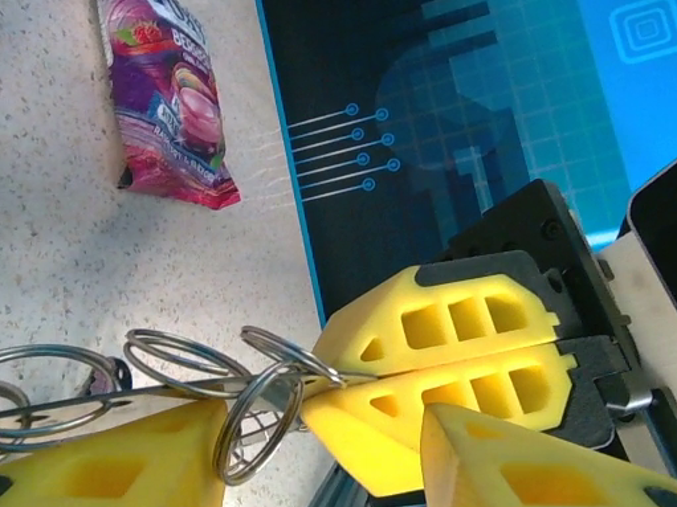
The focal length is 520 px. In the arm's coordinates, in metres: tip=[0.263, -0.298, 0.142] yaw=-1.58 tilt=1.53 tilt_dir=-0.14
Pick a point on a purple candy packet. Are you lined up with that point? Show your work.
Purple candy packet: at (154, 41)
Going straight down, the gripper lands: left of the picture
Gap right in the picture: about -0.035 m, after correcting for the viewing angle (in raw pixels, the point is right of the landing spot)
Gap up in the picture: about 0.256 m
Picture right, in the arm's axes = (cos(yaw), sin(yaw)) = (cos(-1.58), sin(-1.58)) = (-0.009, -1.000)
Picture up, in the arm's axes = (-sin(yaw), cos(yaw)) = (1.000, -0.009)
Move = gap right * picture right + gap up * picture up = -0.035 * (-0.009, -1.000) + 0.256 * (1.000, -0.009) = (0.256, 0.033) m
Goal = tip + move = (0.263, -0.298) + (0.256, 0.033) = (0.519, -0.265) m
Distance to move = sqrt(0.256^2 + 0.033^2) = 0.258 m
Lined up (within 0.02 m)? 0.258 >= 0.02, so no
